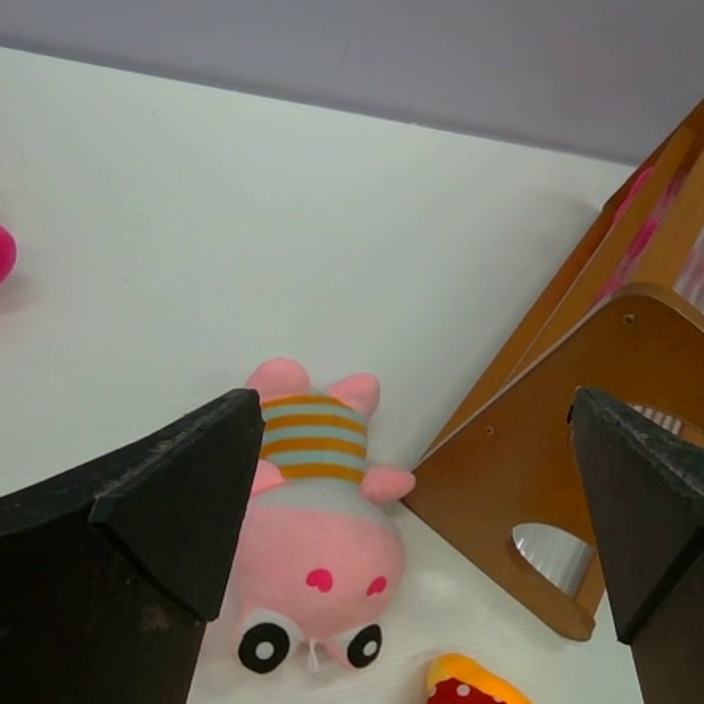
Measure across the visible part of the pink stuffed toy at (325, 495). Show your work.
True size ≈ 18.3 cm
Edge pixels: (314, 665), (333, 386)
Size in the image = sqrt((333 - 314)^2 + (665 - 386)^2) = 280 px
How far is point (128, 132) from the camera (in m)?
0.558
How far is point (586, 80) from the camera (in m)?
0.739
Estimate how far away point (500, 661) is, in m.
0.465
